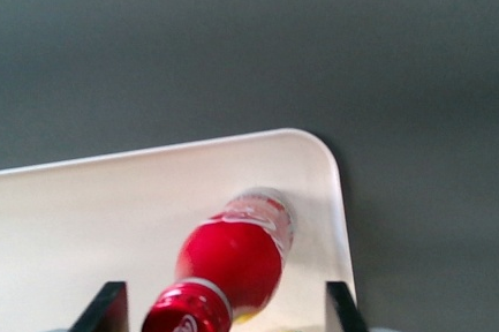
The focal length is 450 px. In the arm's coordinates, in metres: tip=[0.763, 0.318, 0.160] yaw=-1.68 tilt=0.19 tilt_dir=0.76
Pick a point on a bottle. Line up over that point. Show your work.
Bottle: pixel (232, 259)
Spot straight below the gripper: (220, 298)
Gap right in the picture ≈ 0.000 m
Gap up in the picture ≈ 0.008 m
Picture right, in the arm's axes = (cos(yaw), sin(yaw)) = (cos(-1.68), sin(-1.68)) = (-0.109, -0.994)
Picture up, in the arm's axes = (-sin(yaw), cos(yaw)) = (0.994, -0.109)
Move = gap right × picture right + gap up × picture up = 0.000 × (-0.109, -0.994) + 0.008 × (0.994, -0.109) = (0.008, -0.001) m
New position = tip + move = (0.763, 0.318) + (0.008, -0.001) = (0.771, 0.317) m
Length of the move = √(0.008² + (-0.001)²) = 0.008 m
Already lined up (within 0.02 m)? 0.008 < 0.02, so yes
